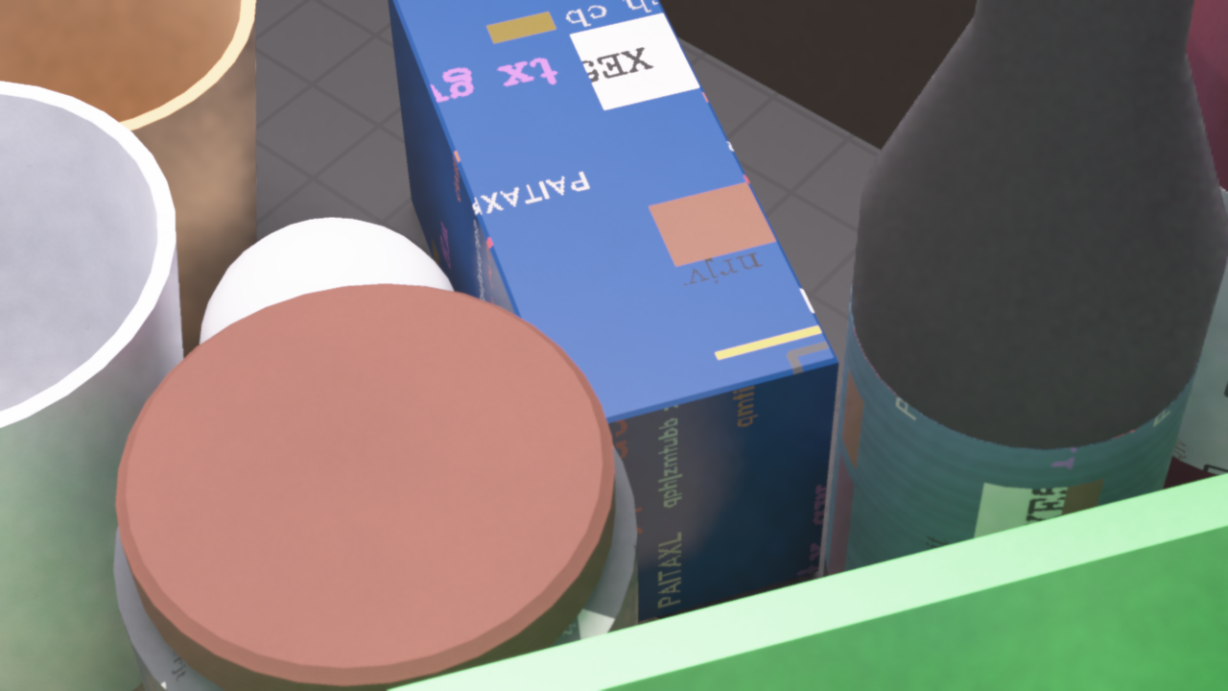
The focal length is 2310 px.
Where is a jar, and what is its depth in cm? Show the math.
Position in the image: (369, 499)
Edge pixels: (117, 487), (629, 487)
Size in the image = 629 - 117 = 512 px
Actual size ≈ 8.7 cm
Distance = focal length · actual size / size in the image = 2310 · 8.7 / 512 = 39.3 cm
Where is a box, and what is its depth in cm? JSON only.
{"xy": [629, 269], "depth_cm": 45.8}
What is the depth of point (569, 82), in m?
0.492
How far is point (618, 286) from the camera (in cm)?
45.5
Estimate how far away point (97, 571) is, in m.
0.439
